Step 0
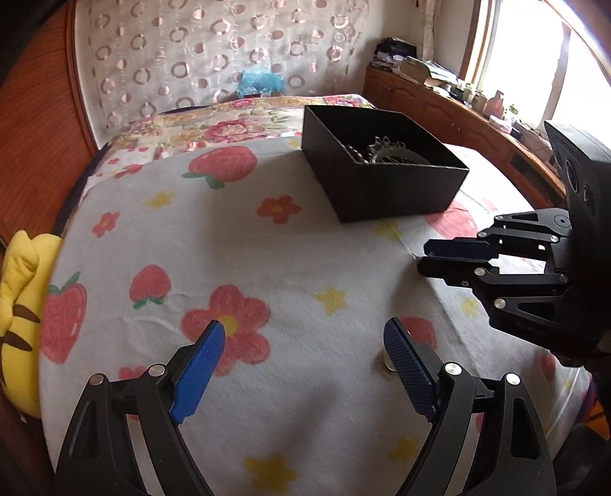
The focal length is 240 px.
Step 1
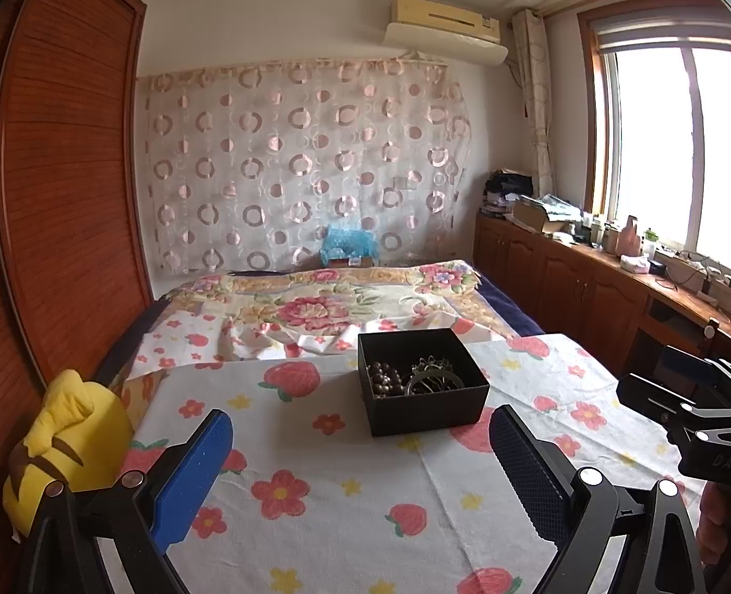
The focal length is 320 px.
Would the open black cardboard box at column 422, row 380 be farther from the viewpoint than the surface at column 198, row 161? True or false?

False

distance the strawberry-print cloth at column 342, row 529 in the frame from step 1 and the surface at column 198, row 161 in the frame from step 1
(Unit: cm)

About 219.6 centimeters

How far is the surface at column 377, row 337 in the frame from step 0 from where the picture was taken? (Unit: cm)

About 13.4 centimeters

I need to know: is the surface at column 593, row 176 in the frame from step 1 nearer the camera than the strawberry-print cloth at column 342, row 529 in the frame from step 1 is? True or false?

False

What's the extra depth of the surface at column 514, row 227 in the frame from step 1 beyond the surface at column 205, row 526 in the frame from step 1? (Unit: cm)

About 167.3 centimeters

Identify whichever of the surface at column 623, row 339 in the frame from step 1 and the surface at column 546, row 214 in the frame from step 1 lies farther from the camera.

The surface at column 546, row 214 in the frame from step 1

